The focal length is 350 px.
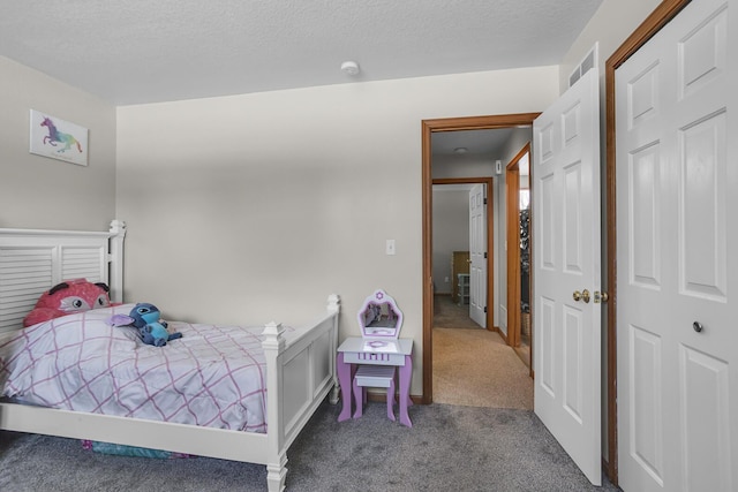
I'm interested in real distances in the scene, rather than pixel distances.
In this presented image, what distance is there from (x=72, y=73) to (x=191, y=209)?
1157 mm

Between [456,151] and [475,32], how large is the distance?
2576 millimetres

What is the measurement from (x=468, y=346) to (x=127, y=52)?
12.8 feet

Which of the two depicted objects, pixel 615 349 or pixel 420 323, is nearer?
pixel 615 349

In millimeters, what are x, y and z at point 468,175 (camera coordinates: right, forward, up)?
(1312, 4652, 925)

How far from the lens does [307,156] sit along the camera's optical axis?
2.66 meters

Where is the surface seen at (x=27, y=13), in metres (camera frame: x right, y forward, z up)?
(-1.74, 1.80, 1.19)

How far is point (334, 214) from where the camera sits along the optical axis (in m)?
2.64

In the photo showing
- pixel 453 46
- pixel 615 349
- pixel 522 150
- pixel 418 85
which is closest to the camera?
pixel 615 349

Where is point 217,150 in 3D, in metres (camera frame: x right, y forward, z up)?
(-1.20, 2.81, 0.76)

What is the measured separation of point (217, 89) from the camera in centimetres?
266

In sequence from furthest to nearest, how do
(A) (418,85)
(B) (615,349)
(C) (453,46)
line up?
1. (A) (418,85)
2. (C) (453,46)
3. (B) (615,349)

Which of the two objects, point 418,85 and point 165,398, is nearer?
point 165,398

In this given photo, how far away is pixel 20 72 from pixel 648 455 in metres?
4.02

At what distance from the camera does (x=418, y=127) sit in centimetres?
252

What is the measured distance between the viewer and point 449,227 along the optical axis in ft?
24.6

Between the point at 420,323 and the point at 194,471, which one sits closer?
the point at 194,471

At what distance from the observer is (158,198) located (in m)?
2.90

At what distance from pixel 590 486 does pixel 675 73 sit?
70.3 inches

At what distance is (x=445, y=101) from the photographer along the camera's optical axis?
2498 mm

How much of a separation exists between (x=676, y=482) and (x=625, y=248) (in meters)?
0.89

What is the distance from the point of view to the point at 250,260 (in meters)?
2.75

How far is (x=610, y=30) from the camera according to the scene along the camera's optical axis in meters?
1.70
